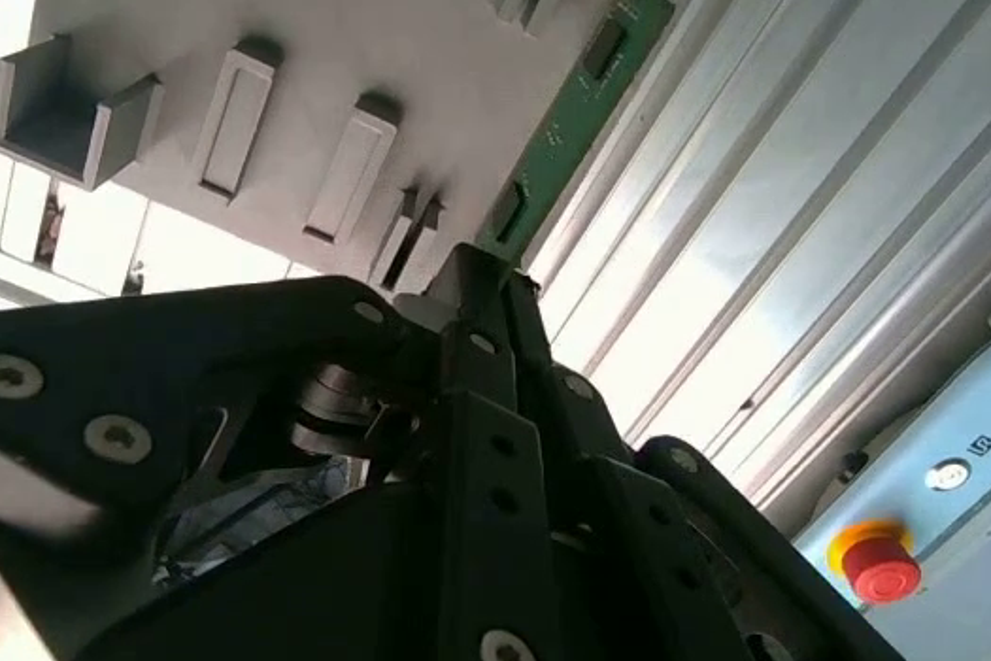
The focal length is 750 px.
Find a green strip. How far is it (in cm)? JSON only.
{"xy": [629, 33], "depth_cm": 15.8}
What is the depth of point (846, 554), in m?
0.331
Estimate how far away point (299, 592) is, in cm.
7.1
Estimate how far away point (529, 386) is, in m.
0.133
